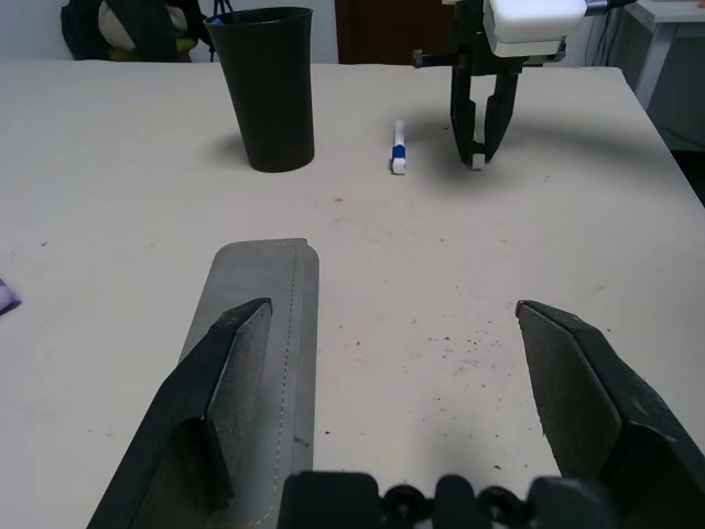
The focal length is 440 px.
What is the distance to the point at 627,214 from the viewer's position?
11.21 inches

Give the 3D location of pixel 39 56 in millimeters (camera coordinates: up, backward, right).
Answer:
(722, -1454, -1067)

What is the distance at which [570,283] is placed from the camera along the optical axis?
0.768 ft

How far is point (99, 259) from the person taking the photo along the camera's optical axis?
11.11 inches

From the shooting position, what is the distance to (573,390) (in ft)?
0.289

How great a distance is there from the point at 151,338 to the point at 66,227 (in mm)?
161

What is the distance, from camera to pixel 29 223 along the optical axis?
1.070 feet

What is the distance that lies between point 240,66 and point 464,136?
0.175 metres

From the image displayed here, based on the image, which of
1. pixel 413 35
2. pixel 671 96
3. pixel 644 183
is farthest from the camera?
pixel 413 35

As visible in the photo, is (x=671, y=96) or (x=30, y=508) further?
(x=671, y=96)

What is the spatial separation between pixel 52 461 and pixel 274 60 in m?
0.273

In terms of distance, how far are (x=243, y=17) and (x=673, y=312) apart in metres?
0.362

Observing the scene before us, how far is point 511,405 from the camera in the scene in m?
0.178

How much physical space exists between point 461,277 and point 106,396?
18.8 cm

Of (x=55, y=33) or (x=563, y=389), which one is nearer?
(x=563, y=389)

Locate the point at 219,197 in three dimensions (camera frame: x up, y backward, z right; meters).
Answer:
(0.056, -0.340, -0.105)

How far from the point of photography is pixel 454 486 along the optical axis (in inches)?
2.37

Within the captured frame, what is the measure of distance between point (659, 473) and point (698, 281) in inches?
8.35

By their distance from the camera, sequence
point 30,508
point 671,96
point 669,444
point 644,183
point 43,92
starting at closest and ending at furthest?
1. point 669,444
2. point 30,508
3. point 644,183
4. point 43,92
5. point 671,96

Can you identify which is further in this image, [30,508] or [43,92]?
[43,92]

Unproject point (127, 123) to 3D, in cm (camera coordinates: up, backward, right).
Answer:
(16.9, -50.1, -26.4)

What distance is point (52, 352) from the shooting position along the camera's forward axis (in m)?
0.219

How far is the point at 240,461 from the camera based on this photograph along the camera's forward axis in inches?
3.54
